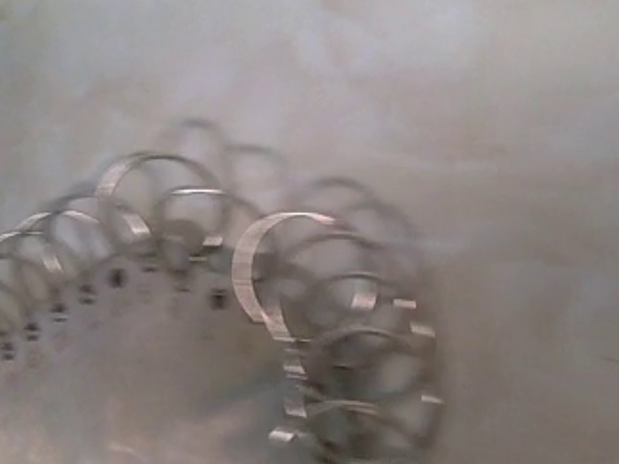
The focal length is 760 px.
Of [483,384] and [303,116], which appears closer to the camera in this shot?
[483,384]

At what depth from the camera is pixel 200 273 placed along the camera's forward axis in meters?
0.146

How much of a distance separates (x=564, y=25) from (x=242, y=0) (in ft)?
0.213

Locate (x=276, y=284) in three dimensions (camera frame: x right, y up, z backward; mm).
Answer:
(-6, -10, -136)

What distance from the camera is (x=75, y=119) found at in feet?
0.573

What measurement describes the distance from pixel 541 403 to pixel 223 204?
0.231 ft

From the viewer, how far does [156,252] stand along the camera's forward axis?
0.505 ft

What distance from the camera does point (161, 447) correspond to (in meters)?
0.145

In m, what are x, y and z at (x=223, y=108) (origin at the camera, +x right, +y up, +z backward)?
(-0.017, 0.024, -0.150)

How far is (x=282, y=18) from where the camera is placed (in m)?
0.144

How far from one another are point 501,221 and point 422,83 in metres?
0.028

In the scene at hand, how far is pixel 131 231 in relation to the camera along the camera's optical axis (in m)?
0.159

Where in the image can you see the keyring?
(250, 271)

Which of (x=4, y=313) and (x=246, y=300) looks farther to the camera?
(x=4, y=313)

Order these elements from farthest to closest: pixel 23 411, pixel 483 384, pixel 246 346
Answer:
pixel 23 411 → pixel 246 346 → pixel 483 384

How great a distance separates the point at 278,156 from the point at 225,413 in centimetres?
4.8

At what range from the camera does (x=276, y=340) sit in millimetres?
134

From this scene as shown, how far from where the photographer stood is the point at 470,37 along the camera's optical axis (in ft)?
0.398
